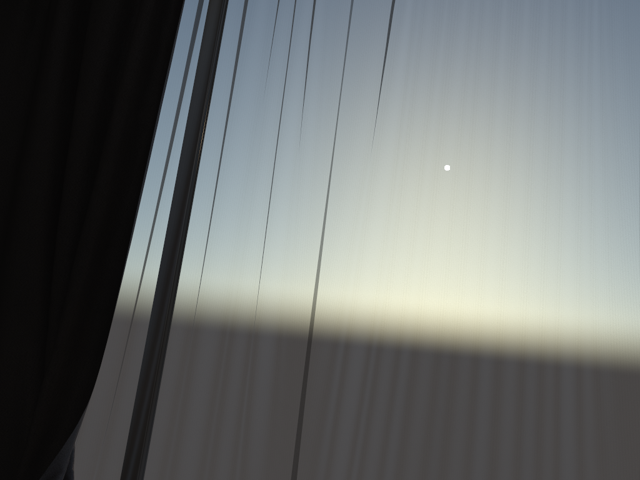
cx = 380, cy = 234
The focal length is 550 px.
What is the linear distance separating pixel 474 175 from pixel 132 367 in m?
1.47

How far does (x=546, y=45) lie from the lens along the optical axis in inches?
79.0

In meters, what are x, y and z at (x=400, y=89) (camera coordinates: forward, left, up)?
(2.13, -0.08, 0.56)

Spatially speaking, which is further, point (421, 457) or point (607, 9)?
point (607, 9)

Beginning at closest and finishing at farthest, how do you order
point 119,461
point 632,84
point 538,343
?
point 538,343, point 632,84, point 119,461

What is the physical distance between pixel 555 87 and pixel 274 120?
43.0 inches

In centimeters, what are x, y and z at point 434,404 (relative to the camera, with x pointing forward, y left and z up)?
(184, -18, -57)

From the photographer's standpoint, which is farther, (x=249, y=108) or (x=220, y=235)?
(x=249, y=108)

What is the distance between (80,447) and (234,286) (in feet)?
2.70

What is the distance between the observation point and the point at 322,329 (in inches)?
77.5

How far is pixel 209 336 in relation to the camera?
2.06m

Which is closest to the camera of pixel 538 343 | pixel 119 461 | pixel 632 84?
pixel 538 343

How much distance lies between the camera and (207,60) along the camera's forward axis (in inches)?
93.4

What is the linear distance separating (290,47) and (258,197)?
622 millimetres

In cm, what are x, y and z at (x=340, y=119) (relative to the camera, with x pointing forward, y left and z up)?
(214, 15, 45)

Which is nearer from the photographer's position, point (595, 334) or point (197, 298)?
point (595, 334)

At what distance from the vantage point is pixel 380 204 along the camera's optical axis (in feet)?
6.61

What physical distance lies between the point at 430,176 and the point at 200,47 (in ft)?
3.85

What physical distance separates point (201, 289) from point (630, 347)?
150 centimetres

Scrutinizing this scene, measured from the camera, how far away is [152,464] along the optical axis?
201cm

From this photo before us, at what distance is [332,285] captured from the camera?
2.00 metres

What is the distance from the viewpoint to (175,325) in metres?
2.11

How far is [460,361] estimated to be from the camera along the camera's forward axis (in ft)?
6.00
